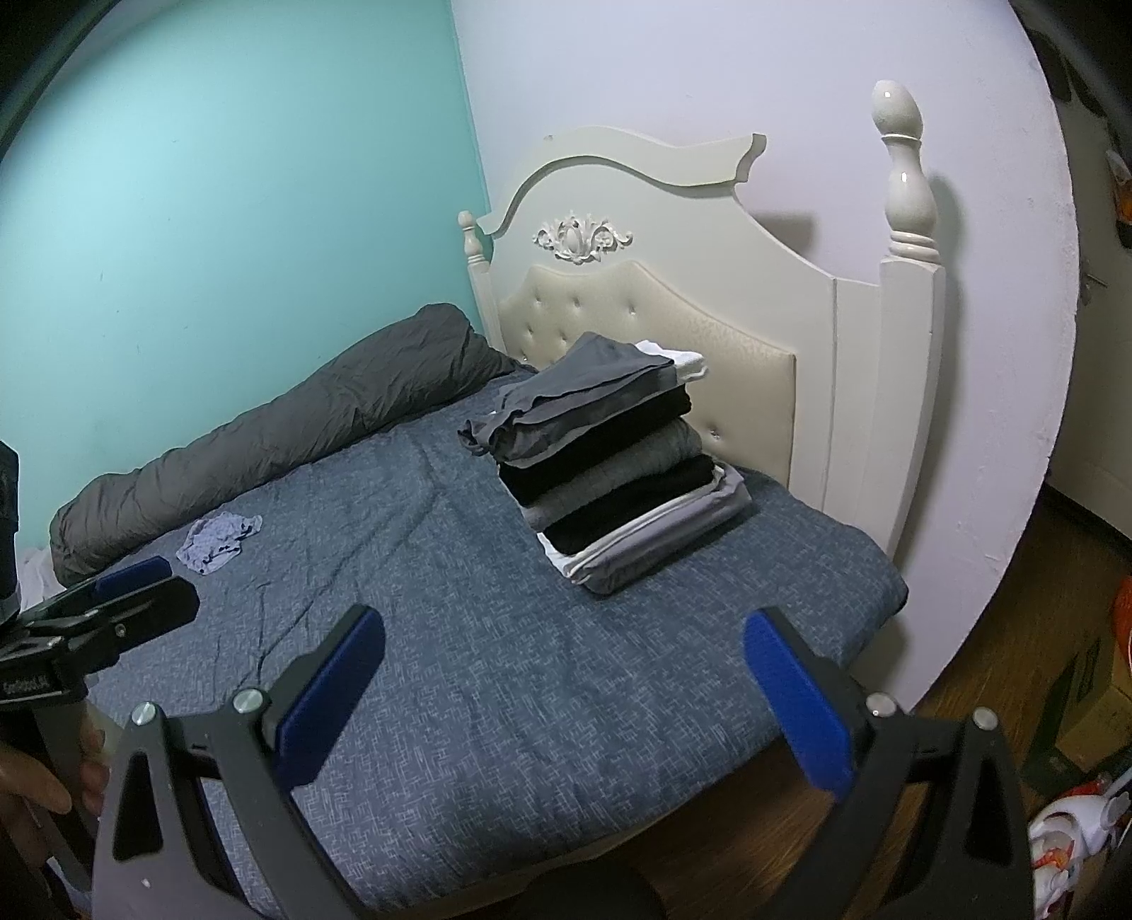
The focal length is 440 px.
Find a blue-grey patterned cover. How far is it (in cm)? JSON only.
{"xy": [532, 717], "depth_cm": 40.8}
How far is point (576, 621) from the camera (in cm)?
51.2
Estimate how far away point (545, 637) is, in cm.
50.0
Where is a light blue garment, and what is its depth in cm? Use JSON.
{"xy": [210, 544], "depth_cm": 82.4}
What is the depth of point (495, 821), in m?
0.314
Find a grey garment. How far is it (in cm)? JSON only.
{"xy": [658, 451], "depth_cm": 48.4}
